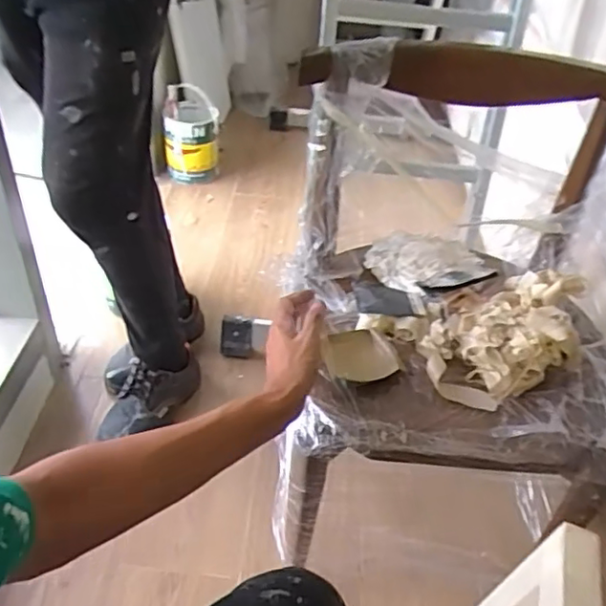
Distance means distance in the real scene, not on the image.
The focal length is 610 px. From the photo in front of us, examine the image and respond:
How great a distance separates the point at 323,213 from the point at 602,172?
0.401m

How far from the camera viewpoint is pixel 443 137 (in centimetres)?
93.0

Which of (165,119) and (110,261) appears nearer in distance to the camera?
(110,261)

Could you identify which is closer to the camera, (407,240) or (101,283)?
(407,240)

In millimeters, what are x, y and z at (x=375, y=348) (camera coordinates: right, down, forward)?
(95, 60, 811)

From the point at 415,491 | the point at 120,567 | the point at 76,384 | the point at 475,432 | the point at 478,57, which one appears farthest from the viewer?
the point at 76,384

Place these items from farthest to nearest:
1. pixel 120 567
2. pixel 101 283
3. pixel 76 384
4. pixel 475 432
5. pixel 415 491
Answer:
pixel 101 283, pixel 76 384, pixel 120 567, pixel 415 491, pixel 475 432

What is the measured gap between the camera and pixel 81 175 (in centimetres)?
87.9

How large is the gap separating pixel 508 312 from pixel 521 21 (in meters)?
0.572

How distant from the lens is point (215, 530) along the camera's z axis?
1046 mm

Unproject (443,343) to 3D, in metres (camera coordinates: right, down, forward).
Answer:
(0.183, 0.053, 0.796)

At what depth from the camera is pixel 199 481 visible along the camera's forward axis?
588 mm

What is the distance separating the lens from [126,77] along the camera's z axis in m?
0.855

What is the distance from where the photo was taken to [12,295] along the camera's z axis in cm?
119.6

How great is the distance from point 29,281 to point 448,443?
2.856 feet

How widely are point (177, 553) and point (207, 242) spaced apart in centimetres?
89.9

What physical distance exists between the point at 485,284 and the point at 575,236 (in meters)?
0.157

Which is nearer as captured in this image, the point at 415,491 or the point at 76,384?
the point at 415,491

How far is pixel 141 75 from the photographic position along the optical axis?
84.9 centimetres

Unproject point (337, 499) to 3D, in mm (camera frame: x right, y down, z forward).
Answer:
(52, 292, 910)

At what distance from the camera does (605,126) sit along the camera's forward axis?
32.79 inches

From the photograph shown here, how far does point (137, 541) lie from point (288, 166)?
1.675 meters

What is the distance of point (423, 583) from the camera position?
3.093 ft
